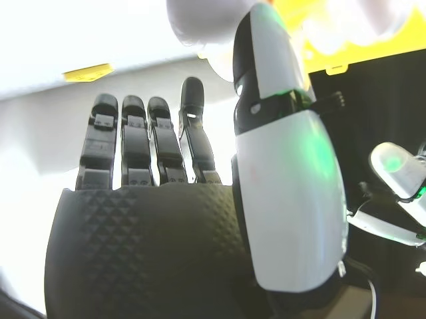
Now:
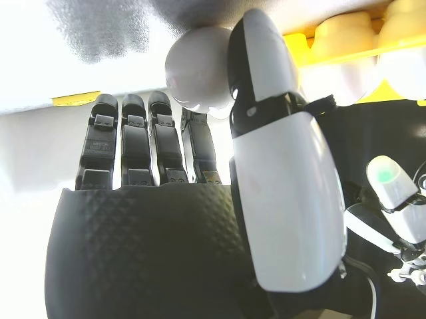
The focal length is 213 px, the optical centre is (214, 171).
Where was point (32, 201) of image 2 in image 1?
[53, 183]
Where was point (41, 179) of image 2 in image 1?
[59, 161]
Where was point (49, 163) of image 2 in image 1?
[66, 146]
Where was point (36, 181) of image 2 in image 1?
[55, 164]
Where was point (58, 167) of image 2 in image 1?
[75, 148]
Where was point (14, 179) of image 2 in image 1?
[34, 162]
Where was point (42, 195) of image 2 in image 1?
[61, 176]
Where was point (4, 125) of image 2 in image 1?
[20, 110]
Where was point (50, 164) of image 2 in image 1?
[66, 146]
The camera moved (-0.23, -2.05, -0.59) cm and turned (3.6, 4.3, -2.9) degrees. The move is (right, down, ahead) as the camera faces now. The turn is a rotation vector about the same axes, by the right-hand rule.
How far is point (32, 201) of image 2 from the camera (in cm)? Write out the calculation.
In image 1: (53, 183)
Lens distortion: too large to triangulate
Depth ~ 31.1 cm
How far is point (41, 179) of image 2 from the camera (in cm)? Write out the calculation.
In image 1: (59, 161)
Lens distortion: too large to triangulate
Depth ~ 31.4 cm
